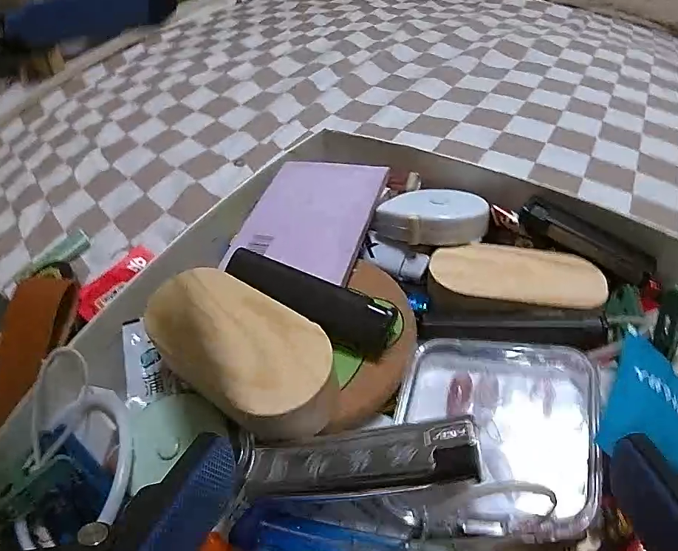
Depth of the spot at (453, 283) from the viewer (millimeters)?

196 mm

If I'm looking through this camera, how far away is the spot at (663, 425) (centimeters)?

12.4 cm

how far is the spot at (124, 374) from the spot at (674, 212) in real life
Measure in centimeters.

36.7 cm

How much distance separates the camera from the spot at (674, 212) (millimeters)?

263 mm

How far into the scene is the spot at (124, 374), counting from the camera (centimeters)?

21.0 cm

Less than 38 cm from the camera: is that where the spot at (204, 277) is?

Yes

